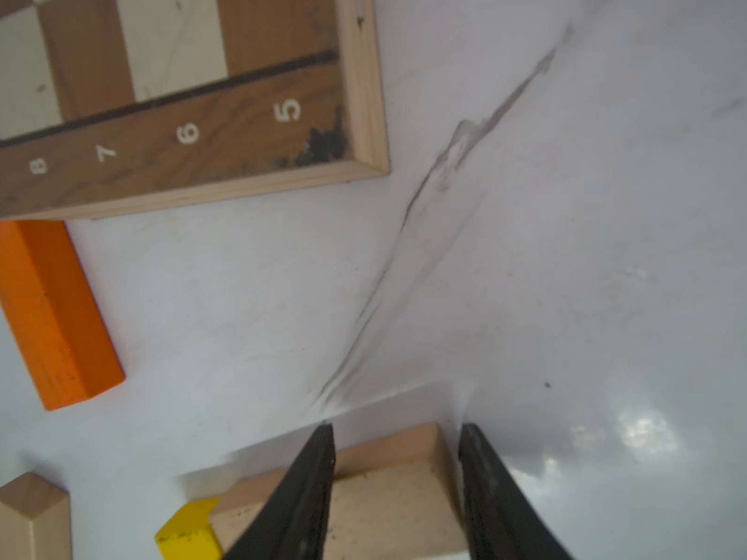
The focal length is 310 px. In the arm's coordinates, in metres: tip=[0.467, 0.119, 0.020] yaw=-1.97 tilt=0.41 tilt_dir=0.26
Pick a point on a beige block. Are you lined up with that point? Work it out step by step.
Beige block: pixel (384, 505)
Spot straight below the gripper: (396, 447)
Offset right in the image ≈ 0.000 m
Offset up in the image ≈ -0.010 m
Image right, in the arm's axes = (cos(yaw), sin(yaw)) = (cos(-1.97), sin(-1.97)) = (-0.389, -0.921)
Image up, in the arm's axes = (-sin(yaw), cos(yaw)) = (0.921, -0.389)
Move = offset right * image right + offset up * image up = 0.000 * (-0.389, -0.921) + (-0.010) * (0.921, -0.389) = (-0.009, 0.004) m
Goal = tip + move = (0.467, 0.119) + (-0.009, 0.004) = (0.458, 0.123) m
Distance to move = sqrt((-0.009)^2 + 0.004^2) = 0.010 m
Lined up (within 0.02 m)? 0.010 < 0.02, so yes
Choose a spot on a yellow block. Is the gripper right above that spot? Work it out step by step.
Yellow block: pixel (190, 533)
Spot straight below the gripper: (396, 447)
Offset right in the image ≈ -0.073 m
Offset up in the image ≈ -0.041 m
Image right, in the arm's axes = (cos(yaw), sin(yaw)) = (cos(-1.97), sin(-1.97)) = (-0.389, -0.921)
Image up, in the arm's axes = (-sin(yaw), cos(yaw)) = (0.921, -0.389)
Move = offset right * image right + offset up * image up = -0.073 * (-0.389, -0.921) + (-0.041) * (0.921, -0.389) = (-0.009, 0.083) m
Goal = tip + move = (0.467, 0.119) + (-0.009, 0.083) = (0.458, 0.202) m
Distance to move = sqrt((-0.009)^2 + 0.083^2) = 0.083 m
Lined up (within 0.02 m)? 0.083 >= 0.02, so no
